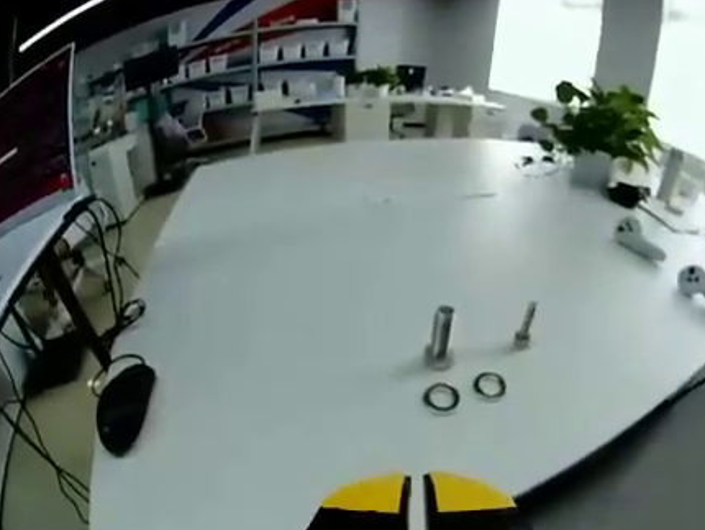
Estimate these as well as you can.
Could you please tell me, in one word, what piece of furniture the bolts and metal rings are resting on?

Table

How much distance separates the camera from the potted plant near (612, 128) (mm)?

735

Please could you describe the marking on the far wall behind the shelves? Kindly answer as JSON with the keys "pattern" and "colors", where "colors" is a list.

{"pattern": "diagonal stripes", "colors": ["red", "blue"]}

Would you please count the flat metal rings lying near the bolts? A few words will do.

Two metal rings

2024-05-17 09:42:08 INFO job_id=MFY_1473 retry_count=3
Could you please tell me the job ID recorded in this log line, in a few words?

The job ID is MFY_1473

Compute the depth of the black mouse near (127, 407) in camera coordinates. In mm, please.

291

